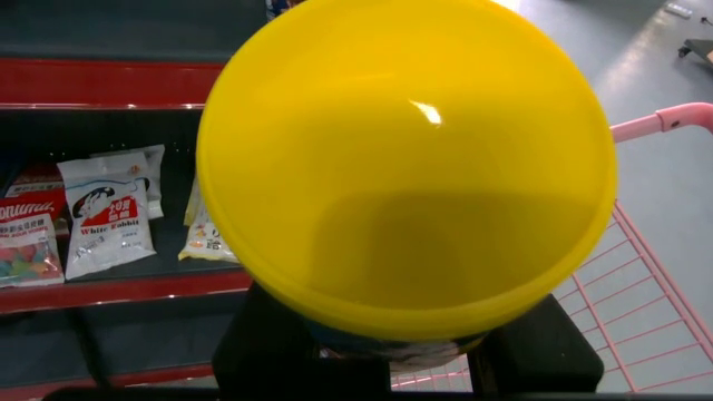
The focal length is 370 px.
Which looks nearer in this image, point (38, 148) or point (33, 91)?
point (33, 91)

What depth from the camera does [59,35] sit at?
0.300 meters

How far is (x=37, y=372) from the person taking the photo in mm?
832

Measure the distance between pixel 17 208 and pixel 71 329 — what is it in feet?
1.411

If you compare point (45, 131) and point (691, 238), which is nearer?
point (45, 131)

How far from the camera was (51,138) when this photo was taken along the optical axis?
678 millimetres

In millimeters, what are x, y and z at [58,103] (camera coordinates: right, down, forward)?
(-251, -82, 296)

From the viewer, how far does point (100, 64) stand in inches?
11.50

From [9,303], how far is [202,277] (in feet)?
0.997

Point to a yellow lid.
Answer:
(412, 167)

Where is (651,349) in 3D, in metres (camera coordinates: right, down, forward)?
(1.018, 0.517, 1.272)

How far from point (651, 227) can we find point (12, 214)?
2.089 metres

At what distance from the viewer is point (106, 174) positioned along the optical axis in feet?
2.112

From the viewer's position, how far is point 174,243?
2.073 ft

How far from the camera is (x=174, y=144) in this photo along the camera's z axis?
73.3 centimetres

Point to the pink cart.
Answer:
(658,277)

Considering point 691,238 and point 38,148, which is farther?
point 691,238

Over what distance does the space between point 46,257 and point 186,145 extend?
0.304m

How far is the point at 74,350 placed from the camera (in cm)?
85.9
